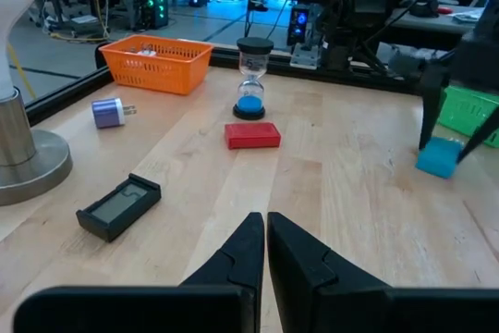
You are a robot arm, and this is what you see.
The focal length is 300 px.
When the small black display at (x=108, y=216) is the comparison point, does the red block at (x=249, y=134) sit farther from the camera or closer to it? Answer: farther
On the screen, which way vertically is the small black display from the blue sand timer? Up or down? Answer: down
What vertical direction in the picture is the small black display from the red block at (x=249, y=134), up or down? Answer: down
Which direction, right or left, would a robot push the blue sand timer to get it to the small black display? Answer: left
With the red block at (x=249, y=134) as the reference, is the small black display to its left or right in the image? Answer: left
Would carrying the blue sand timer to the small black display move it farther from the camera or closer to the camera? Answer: closer
